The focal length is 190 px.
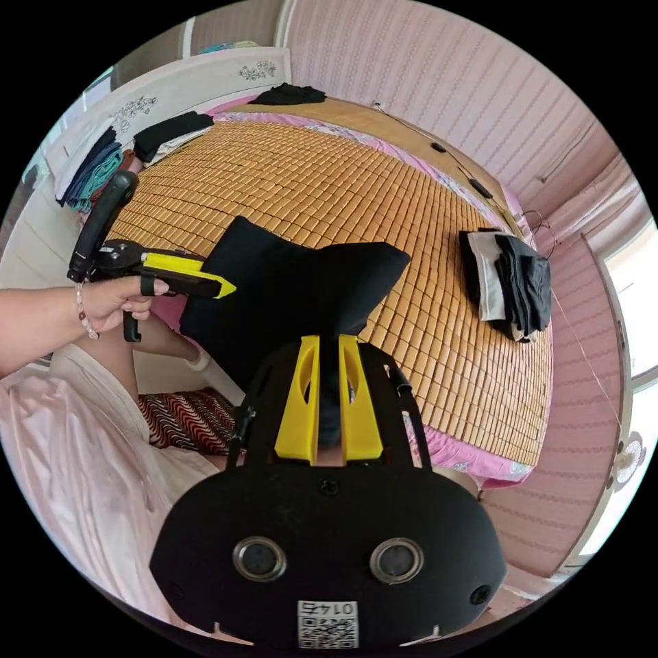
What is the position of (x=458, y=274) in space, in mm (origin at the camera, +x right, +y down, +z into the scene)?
(332, -160, 417)

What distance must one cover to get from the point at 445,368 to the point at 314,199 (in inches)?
19.21

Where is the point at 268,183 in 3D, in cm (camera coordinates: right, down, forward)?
(-16.2, -40.0, 39.4)

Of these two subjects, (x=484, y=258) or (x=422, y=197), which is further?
(x=422, y=197)

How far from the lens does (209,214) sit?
1.109 ft

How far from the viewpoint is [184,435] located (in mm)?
313

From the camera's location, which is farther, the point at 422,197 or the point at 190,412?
the point at 422,197

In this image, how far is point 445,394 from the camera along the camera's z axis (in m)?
0.328

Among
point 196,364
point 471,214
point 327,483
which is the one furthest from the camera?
point 196,364

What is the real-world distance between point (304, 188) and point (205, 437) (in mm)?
673

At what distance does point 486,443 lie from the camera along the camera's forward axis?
315 mm

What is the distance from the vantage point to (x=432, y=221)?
1.495 feet

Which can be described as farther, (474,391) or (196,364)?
(196,364)

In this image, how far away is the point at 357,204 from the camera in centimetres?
41.7

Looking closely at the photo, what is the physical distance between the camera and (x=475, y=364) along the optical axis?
1.172 feet

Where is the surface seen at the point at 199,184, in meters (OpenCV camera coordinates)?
(-0.363, -0.422, 0.357)

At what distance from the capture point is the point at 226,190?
1.189 ft

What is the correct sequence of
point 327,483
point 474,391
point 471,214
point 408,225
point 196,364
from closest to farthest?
point 327,483 < point 474,391 < point 408,225 < point 471,214 < point 196,364

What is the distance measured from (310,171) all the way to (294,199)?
0.499 ft

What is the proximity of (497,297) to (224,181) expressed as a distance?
2.488 feet

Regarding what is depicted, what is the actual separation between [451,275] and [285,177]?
510 millimetres

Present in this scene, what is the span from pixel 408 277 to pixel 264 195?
15.47 inches

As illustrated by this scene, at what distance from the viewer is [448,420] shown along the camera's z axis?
1.036ft
